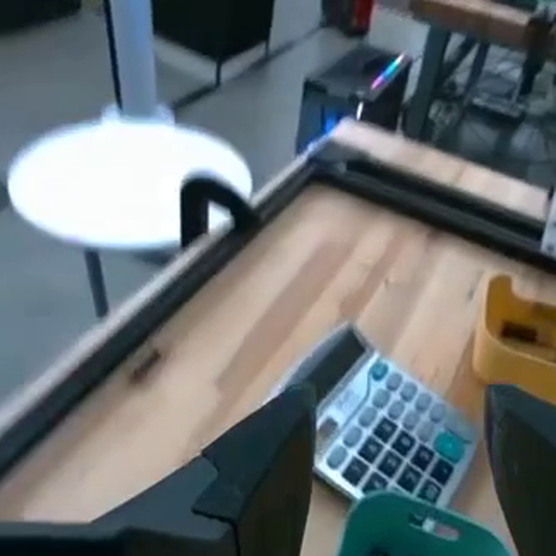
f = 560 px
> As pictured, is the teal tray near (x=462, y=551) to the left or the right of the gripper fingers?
right
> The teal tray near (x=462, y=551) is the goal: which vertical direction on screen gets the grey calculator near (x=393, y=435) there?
down
